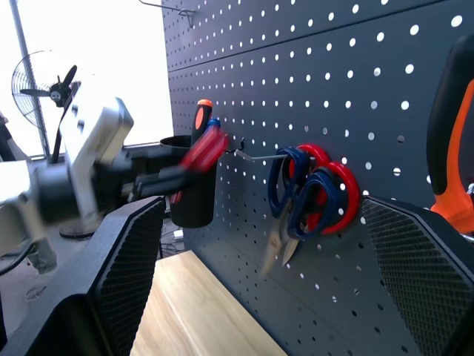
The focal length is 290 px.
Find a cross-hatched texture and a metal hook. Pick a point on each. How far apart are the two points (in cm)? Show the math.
Cross-hatched texture: pixel (432, 294), depth ≈ 6.9 cm
Metal hook: pixel (187, 12), depth ≈ 47.4 cm
Gap across the image ≈ 32.2 cm
Depth gap = 47.4 - 6.9 = 40.5 cm
Total distance = √(gap across the image² + depth gap²) = √(32.2² + 40.5²) = 51.7 cm
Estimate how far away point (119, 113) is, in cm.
18.4
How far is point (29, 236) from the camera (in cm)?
20.9
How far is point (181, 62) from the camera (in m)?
0.537
